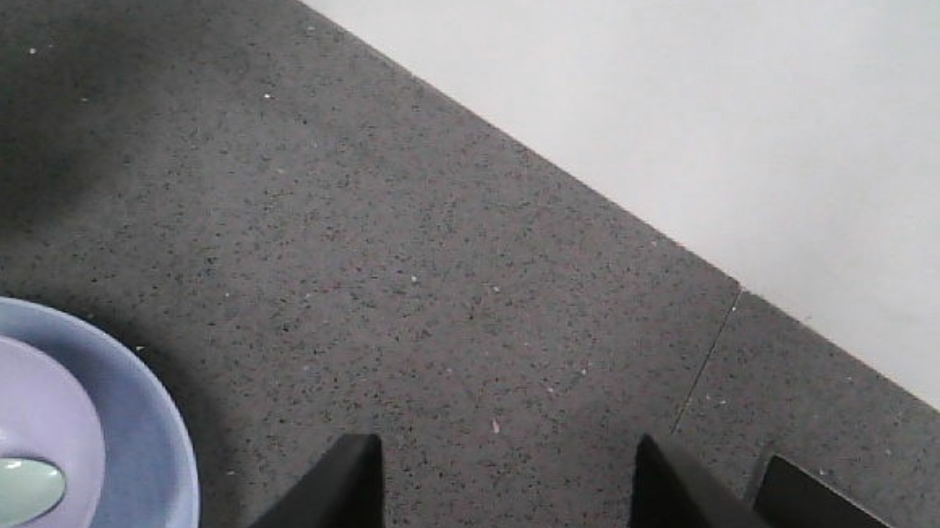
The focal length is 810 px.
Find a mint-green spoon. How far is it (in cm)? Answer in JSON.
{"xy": [29, 485], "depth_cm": 36.6}
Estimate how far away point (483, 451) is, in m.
0.452
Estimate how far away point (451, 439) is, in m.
0.450
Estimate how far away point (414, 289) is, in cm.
49.4
